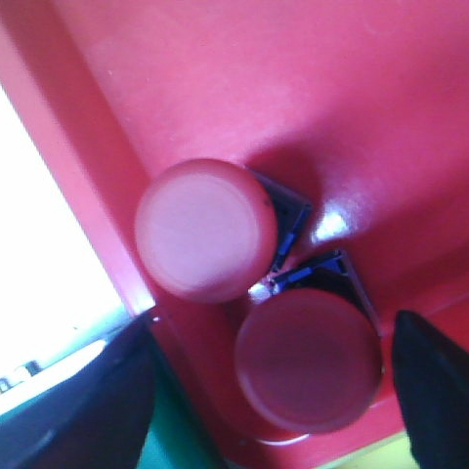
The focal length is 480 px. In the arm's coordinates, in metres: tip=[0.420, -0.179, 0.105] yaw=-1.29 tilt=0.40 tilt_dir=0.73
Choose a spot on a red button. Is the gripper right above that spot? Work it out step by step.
Red button: pixel (307, 351)
Going straight down, the gripper lands at: (283, 348)
Error right in the picture ≈ 0.006 m
Error up in the picture ≈ -0.001 m
Picture right, in the arm's axes = (cos(yaw), sin(yaw)) = (cos(-1.29), sin(-1.29)) = (0.277, -0.961)
Picture up, in the arm's axes = (-sin(yaw), cos(yaw)) = (0.961, 0.277)
Move = error right * picture right + error up * picture up = 0.006 * (0.277, -0.961) + (-0.001) * (0.961, 0.277) = (0.001, -0.006) m
New position = tip + move = (0.420, -0.179) + (0.001, -0.006) = (0.421, -0.185) m
Distance to move = sqrt(0.001^2 + (-0.006)^2) = 0.006 m
Lined up (within 0.02 m)? 0.006 < 0.02, so yes
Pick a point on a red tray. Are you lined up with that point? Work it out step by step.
Red tray: pixel (424, 119)
Going straight down, the gripper lands at: (283, 348)
Error right in the picture ≈ 0.044 m
Error up in the picture ≈ 0.070 m
Picture right, in the arm's axes = (cos(yaw), sin(yaw)) = (cos(-1.29), sin(-1.29)) = (0.277, -0.961)
Picture up, in the arm's axes = (-sin(yaw), cos(yaw)) = (0.961, 0.277)
Move = error right * picture right + error up * picture up = 0.044 * (0.277, -0.961) + 0.070 * (0.961, 0.277) = (0.079, -0.023) m
New position = tip + move = (0.420, -0.179) + (0.079, -0.023) = (0.499, -0.202) m
Distance to move = sqrt(0.079^2 + (-0.023)^2) = 0.082 m
Lined up (within 0.02 m)? 0.082 >= 0.02, so no
